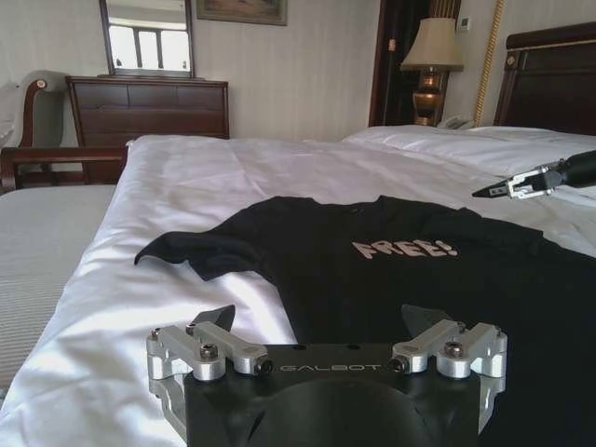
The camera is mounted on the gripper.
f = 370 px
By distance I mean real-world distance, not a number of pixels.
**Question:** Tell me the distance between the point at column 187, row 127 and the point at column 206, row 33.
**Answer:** About 0.93 m

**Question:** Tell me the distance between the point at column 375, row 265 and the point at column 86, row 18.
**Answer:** About 3.48 m

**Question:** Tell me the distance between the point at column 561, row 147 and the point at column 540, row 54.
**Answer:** About 1.29 m

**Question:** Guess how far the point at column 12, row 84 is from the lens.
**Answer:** About 2.84 m

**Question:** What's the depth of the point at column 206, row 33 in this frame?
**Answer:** About 3.21 m

